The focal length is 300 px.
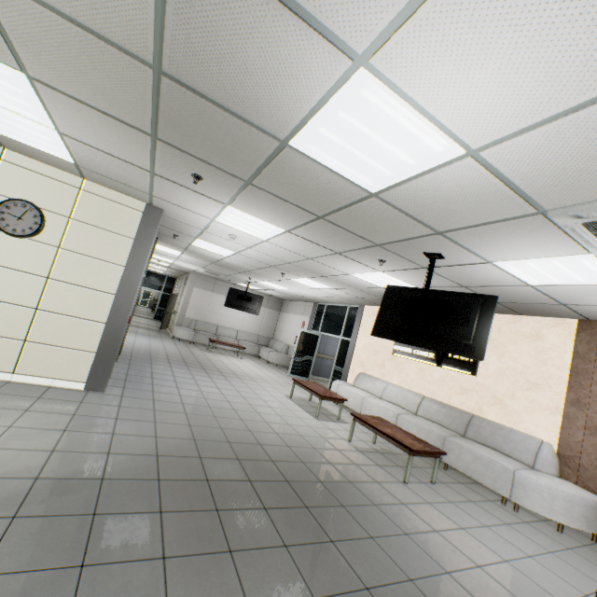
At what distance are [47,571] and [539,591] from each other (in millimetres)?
4168

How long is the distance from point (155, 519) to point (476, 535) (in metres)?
3.66

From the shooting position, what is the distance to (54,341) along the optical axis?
185 inches

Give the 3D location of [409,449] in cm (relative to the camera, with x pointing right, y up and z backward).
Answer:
(171, -233, -462)

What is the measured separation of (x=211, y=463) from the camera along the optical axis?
11.9 ft

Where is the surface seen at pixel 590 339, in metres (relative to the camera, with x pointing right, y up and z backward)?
(4.93, -0.69, -5.05)

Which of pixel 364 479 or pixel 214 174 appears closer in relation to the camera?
pixel 214 174

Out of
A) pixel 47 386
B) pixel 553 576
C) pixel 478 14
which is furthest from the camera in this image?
pixel 47 386

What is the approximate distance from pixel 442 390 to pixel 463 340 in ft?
13.1

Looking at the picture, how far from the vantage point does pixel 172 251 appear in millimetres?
9859

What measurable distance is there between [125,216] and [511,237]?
5.58m

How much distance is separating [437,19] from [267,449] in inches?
190

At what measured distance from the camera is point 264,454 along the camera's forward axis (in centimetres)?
426

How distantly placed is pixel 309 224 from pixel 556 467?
5617mm

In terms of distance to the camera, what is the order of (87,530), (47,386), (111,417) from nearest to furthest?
(87,530)
(111,417)
(47,386)

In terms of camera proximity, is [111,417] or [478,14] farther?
[111,417]

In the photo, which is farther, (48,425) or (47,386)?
(47,386)

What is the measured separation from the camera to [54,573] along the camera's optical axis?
6.01 ft

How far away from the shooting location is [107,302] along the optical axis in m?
5.01

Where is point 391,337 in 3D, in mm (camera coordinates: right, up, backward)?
(1352, -564, -4348)

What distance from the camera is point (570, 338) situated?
5.30 meters

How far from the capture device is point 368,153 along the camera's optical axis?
92.0 inches

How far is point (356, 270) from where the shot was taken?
5.95m
